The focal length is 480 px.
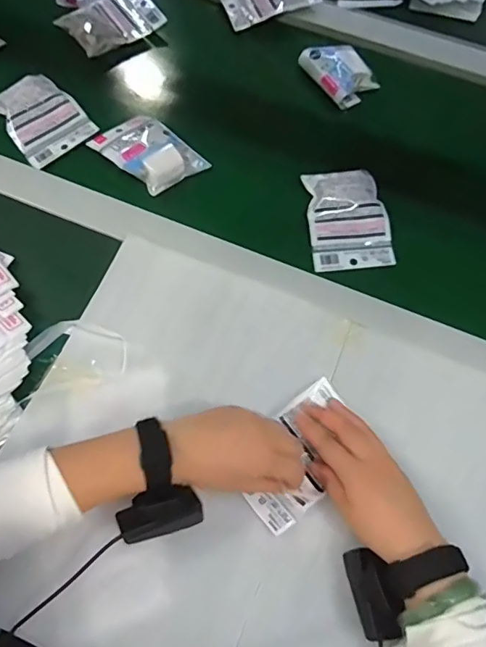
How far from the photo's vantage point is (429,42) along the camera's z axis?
75.0 cm

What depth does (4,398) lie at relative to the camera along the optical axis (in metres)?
0.465

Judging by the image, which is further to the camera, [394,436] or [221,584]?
[394,436]

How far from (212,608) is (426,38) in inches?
31.40

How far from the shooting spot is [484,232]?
78.2cm

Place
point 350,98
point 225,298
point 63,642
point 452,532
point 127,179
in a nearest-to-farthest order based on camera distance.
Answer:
point 63,642 → point 452,532 → point 225,298 → point 127,179 → point 350,98

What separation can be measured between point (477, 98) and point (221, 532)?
2.270ft

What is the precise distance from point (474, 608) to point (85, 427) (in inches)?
14.23

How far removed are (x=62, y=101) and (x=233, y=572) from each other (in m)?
0.609

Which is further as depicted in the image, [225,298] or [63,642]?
[225,298]

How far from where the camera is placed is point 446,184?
2.597 feet

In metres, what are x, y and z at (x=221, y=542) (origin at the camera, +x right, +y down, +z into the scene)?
(-0.020, 0.203, 0.432)

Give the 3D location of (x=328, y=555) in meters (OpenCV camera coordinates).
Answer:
(0.078, 0.211, 0.429)

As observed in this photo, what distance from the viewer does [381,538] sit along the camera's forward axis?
0.393 meters

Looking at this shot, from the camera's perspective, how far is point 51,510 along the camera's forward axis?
1.166 feet

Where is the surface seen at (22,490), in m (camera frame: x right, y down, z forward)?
(-0.169, 0.128, 0.351)

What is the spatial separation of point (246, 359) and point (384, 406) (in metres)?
0.151

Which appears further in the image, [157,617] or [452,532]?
[452,532]

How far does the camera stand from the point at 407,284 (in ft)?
2.742

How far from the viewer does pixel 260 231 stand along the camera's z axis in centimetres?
61.2

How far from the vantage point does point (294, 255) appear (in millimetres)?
596

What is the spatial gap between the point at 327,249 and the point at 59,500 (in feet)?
1.341

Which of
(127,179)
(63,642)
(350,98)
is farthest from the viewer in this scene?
(350,98)
